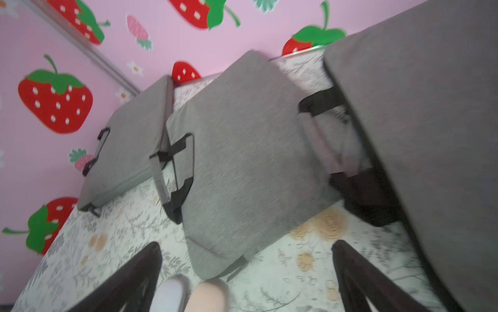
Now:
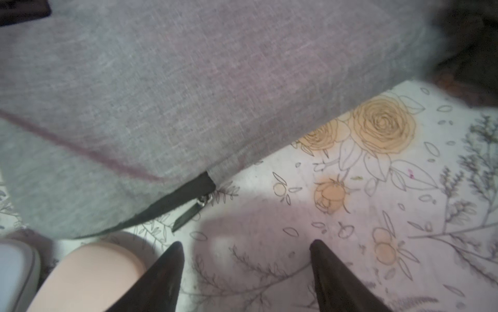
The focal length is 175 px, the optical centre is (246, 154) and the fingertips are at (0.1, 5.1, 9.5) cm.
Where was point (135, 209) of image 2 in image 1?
[222, 270]
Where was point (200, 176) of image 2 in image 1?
[240, 257]
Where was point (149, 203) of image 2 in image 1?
[226, 268]
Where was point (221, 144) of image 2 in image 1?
[246, 244]
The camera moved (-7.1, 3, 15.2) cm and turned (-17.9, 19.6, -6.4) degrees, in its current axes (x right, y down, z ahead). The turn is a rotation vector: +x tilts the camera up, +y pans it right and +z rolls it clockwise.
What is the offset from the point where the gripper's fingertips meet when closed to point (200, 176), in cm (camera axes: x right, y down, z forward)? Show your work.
Match in image 1: (240, 257)
Lens distortion: small, but non-square pixels can throw off triangulation
Depth ≈ 8.2 cm
Right of the camera = (x - centre x) × depth / focal length = (200 - 246) × 8.2 / 175 = -2.2 cm
Down from the camera = (y - centre y) × depth / focal length = (176 - 154) × 8.2 / 175 = 1.0 cm
Offset = (right, down, depth) - fingertips = (-2.2, 1.0, 8.2) - (0.1, 5.1, 9.5) = (-2.3, -4.1, -1.3) cm
Would closing now pinch that exact spot? no
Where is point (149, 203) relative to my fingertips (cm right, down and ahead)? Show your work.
Match in image 1: (226, 268)
Lens distortion: small
With the camera's turn undone = (226, 268) rotated by (17.9, -19.6, 6.4) degrees = (158, 203)
Parallax in x = 158 - 149 = 9 px, too small to triangulate
Depth ≈ 8.2 cm
Right of the camera ≈ -4.5 cm
Down from the camera ≈ 2.1 cm
Offset = (right, down, depth) - fingertips = (-4.5, 2.1, 8.2) - (0.1, 5.1, 9.5) = (-4.6, -3.0, -1.3) cm
Would closing now pinch that exact spot? no
